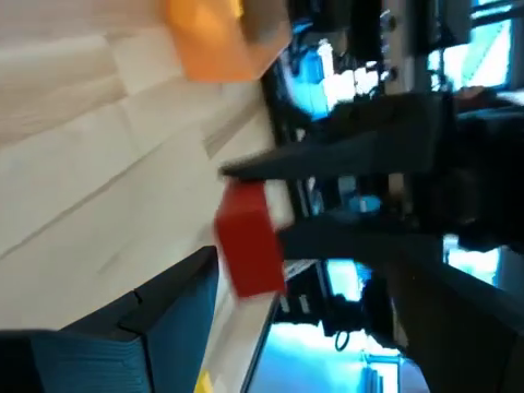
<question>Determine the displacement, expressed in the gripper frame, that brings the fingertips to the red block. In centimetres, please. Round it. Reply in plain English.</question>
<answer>2 centimeters left, 1 centimeter up and 1 centimeter forward from the fingertips.</answer>
